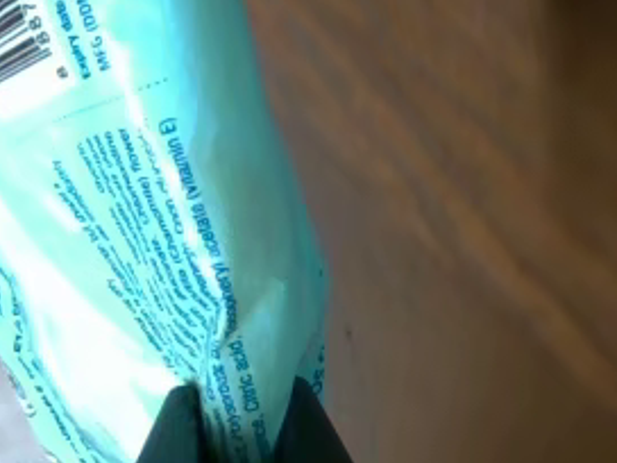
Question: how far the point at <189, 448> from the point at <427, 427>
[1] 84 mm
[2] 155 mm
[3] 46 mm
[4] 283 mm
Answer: 4

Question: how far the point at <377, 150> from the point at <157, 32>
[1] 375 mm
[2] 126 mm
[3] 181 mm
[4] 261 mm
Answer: 4

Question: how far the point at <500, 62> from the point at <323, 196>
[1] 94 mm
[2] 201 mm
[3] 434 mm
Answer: 1

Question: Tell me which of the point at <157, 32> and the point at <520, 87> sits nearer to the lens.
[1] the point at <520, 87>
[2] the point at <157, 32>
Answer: 2

